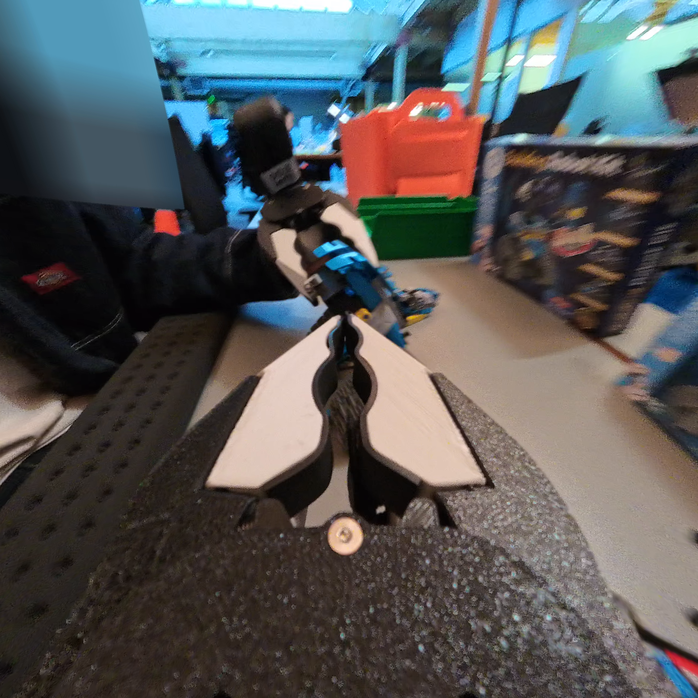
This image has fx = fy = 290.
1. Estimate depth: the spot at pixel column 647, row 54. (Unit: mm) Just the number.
3390
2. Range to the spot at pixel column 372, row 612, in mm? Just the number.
43
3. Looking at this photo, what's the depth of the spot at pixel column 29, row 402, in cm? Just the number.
31.0
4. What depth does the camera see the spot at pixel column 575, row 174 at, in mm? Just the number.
382
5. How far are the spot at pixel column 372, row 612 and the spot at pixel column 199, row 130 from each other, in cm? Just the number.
628.5
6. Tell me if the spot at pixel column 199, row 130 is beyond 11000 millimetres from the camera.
No.
